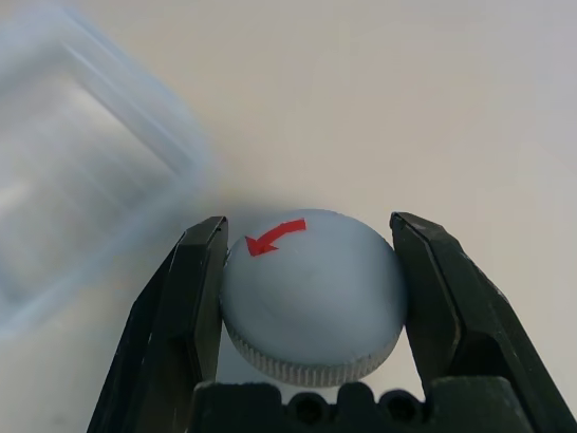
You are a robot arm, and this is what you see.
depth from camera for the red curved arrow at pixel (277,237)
Approximately 116 mm
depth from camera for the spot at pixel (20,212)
Approximately 183 mm
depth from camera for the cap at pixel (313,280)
Approximately 105 mm
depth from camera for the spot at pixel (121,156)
Approximately 200 mm
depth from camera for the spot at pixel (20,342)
Approximately 158 mm
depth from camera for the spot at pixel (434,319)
Approximately 93 mm
